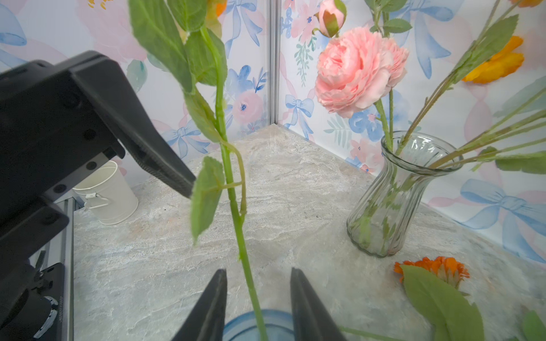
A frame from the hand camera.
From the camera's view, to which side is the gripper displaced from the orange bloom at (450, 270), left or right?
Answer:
left
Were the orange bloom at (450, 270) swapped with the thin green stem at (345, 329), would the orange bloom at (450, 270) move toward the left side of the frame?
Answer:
yes
